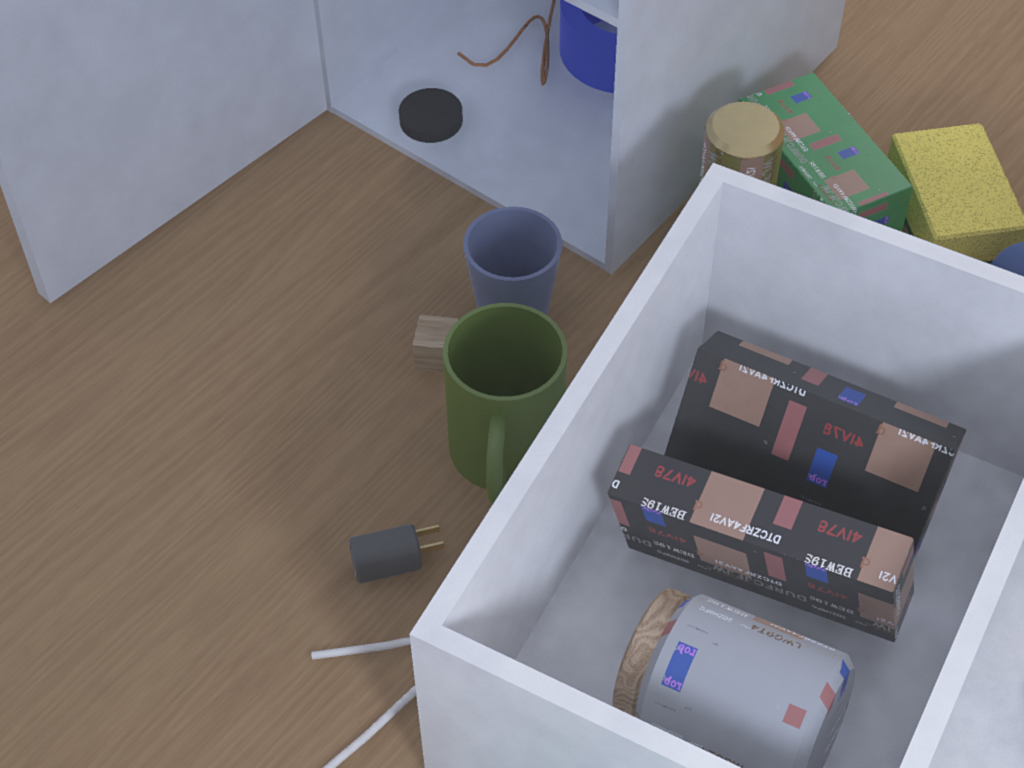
depth of the jar located at 734,683 (centimetres) = 92.3
Euclidean distance the cap located at 430,115 to point 188,471 (centimetres) = 35.5
the cube located at 431,342–the jar located at 734,683 distance (centimetres) = 36.3
camera-to-sponge located at 957,191 distance (centimetres) = 124.1
